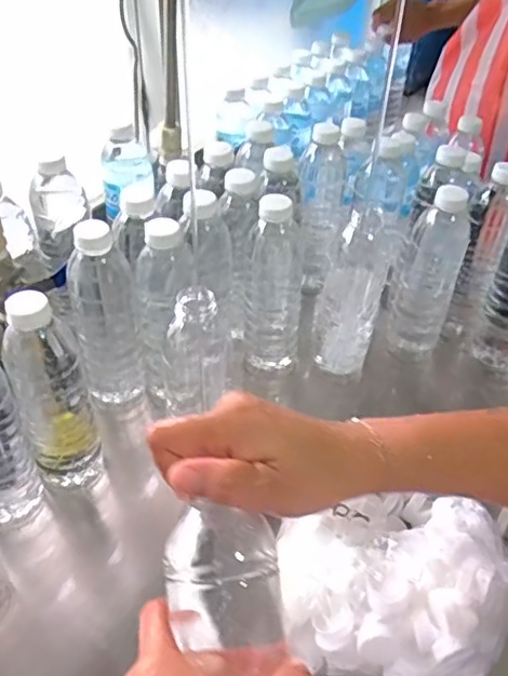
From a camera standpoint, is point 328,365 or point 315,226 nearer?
point 328,365

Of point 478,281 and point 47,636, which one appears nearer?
point 47,636

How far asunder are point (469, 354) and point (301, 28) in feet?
2.108

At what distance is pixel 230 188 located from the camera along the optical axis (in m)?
0.661

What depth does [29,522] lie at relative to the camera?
0.585 metres

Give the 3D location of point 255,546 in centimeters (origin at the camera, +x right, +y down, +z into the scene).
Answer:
(0.1, 10.8, 32.2)

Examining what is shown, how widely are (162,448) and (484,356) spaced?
1.772ft

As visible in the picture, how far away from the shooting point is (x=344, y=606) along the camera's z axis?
0.474 metres

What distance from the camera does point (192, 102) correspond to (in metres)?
0.983

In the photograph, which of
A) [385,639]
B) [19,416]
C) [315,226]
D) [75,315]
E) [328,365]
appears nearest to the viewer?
[385,639]

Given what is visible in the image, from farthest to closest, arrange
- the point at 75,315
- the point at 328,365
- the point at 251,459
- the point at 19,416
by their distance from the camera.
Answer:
the point at 328,365 → the point at 75,315 → the point at 19,416 → the point at 251,459

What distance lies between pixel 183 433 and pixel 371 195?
1.652ft

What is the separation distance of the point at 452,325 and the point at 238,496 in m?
0.573

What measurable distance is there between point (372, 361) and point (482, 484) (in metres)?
0.403

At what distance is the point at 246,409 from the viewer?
33.3cm

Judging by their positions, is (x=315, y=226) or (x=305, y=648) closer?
(x=305, y=648)

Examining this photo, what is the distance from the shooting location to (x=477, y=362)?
0.759m

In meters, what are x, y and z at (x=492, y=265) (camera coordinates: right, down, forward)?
(0.269, -0.081, 0.730)

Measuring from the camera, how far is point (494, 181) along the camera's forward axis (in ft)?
2.305

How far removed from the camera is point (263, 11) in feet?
3.372

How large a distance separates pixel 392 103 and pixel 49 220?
834 mm

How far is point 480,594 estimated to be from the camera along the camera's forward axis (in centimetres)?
44.8

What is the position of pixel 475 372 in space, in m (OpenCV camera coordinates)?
(0.260, 0.041, 0.748)
